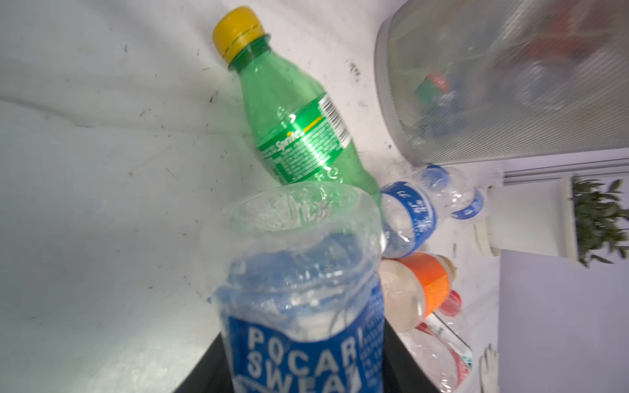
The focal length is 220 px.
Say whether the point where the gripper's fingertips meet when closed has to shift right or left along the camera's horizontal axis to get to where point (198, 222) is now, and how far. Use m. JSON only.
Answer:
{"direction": "left", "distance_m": 0.069}

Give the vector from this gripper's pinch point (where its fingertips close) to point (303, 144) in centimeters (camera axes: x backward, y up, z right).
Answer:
(-3.6, 7.8, -0.2)

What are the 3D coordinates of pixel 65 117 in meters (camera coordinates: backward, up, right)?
(-0.106, 0.034, -0.117)

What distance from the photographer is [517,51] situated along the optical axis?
182 millimetres

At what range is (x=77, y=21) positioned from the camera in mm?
111

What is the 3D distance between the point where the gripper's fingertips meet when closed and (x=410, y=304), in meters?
0.14

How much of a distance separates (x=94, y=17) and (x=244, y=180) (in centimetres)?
11.0

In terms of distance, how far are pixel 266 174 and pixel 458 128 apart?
0.706 ft

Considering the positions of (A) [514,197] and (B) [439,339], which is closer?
(B) [439,339]

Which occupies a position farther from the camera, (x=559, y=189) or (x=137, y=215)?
(x=559, y=189)

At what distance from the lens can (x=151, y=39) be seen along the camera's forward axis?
5.13 inches

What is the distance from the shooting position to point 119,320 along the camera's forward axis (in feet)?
0.38

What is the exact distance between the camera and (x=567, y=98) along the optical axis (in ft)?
0.58

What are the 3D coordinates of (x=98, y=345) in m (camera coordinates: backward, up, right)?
(-0.109, -0.070, -0.104)

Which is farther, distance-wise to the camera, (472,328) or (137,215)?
(472,328)

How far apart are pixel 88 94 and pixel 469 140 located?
12.67 inches

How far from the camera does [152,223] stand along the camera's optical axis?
0.410ft

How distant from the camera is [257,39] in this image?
127 millimetres

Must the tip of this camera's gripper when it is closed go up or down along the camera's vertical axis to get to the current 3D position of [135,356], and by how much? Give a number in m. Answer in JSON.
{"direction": "down", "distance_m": 0.030}

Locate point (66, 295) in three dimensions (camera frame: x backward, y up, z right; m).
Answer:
(-0.103, -0.045, -0.113)

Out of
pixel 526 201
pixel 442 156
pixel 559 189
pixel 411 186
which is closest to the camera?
pixel 411 186

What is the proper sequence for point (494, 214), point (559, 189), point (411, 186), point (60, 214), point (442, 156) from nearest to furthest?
point (60, 214)
point (411, 186)
point (442, 156)
point (559, 189)
point (494, 214)

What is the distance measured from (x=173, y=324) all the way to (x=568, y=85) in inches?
12.64

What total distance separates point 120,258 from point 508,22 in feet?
1.03

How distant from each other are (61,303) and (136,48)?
12.8 centimetres

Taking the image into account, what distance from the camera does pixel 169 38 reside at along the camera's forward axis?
136mm

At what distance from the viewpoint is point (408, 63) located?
0.25 m
